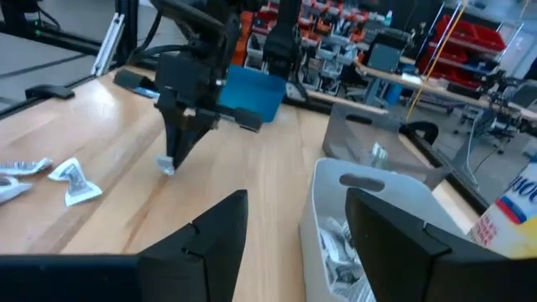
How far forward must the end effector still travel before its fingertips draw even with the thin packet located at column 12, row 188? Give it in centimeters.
13.0 cm
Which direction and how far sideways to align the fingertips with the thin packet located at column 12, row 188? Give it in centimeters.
left by 25.5 cm
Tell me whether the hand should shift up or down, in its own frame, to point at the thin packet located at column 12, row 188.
down
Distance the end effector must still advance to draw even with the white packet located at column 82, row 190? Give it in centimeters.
15.1 cm
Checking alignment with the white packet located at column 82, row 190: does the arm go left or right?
left
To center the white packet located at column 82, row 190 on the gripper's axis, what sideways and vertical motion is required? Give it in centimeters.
left by 20.5 cm, then down by 8.0 cm
